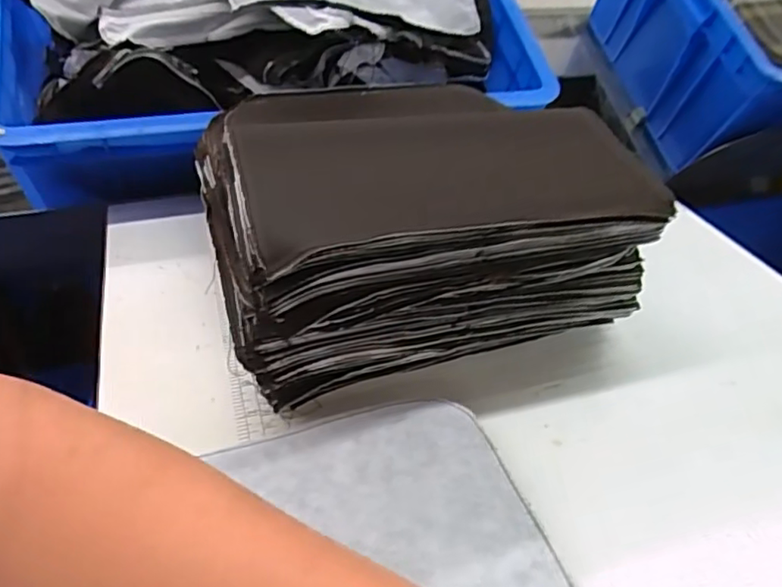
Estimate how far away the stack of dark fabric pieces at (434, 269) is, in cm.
39.7
